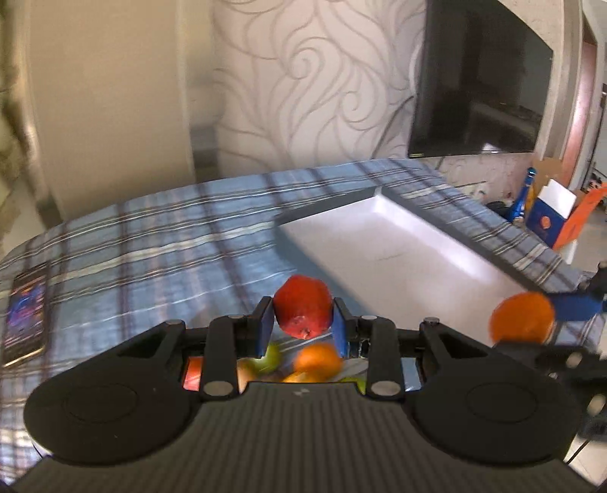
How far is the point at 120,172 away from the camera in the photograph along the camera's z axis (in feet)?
1.377

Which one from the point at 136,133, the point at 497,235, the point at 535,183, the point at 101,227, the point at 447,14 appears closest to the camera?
the point at 101,227

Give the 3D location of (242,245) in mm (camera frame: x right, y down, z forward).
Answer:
(-72, 9, 332)

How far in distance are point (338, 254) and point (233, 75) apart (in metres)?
0.392

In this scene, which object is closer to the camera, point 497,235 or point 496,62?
point 497,235

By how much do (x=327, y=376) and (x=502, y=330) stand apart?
125 mm

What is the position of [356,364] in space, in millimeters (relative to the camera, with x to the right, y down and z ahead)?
(43, 103, 212)

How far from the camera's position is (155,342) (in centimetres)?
8.0

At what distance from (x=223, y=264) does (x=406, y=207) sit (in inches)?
9.43

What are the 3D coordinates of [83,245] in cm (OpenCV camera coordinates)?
(-30.5, 1.0, 30.7)

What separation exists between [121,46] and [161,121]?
0.158 metres

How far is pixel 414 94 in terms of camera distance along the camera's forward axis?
2.100ft

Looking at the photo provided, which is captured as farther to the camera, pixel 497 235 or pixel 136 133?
pixel 136 133

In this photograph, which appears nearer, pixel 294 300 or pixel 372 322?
pixel 372 322

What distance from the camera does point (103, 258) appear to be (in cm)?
29.9

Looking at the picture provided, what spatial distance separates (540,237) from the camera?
1008mm

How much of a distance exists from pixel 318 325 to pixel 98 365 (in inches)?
3.97

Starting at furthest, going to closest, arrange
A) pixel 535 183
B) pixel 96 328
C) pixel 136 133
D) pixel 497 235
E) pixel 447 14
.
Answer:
pixel 535 183 > pixel 447 14 > pixel 136 133 > pixel 497 235 > pixel 96 328

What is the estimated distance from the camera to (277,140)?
1.899 ft

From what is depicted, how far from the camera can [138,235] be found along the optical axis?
1.090 ft

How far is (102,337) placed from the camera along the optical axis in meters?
0.211

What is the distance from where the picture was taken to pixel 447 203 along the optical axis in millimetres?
435

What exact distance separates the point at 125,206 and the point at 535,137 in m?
1.529
